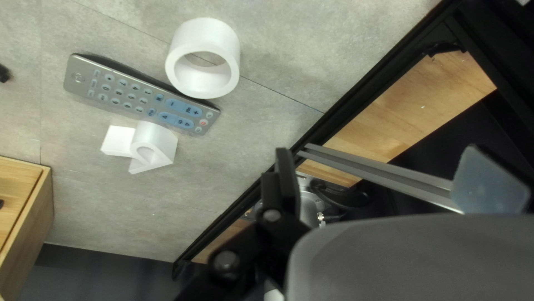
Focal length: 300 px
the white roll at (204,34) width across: 6.2 cm
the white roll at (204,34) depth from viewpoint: 25.4 cm
